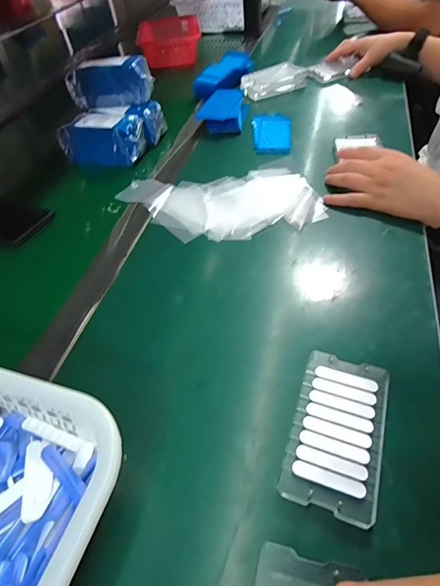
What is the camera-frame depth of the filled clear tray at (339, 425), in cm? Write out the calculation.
Edges: (374, 365), (335, 518)
Physical size parallel to the image plane: about 12.6 cm
Size in the image = sqrt((374 - 335)^2 + (518 - 365)^2) = 158 px
Focal length: about 360 px
Depth = focal length * physical size / size in the image = 360 * 12.6 / 158 = 28.7 cm
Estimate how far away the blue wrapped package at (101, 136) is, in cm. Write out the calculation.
Edges: (57, 138), (146, 142)
Physical size parallel to the image plane: about 15.1 cm
Size in the image = sqrt((146 - 57)^2 + (142 - 138)^2) = 89 px
Depth = focal length * physical size / size in the image = 360 * 15.1 / 89 = 61.1 cm
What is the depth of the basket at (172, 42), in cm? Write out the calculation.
Edges: (136, 37), (200, 37)
Physical size parallel to the image plane: about 17.0 cm
Size in the image = 200 - 136 = 64 px
Depth = focal length * physical size / size in the image = 360 * 17.0 / 64 = 95.6 cm
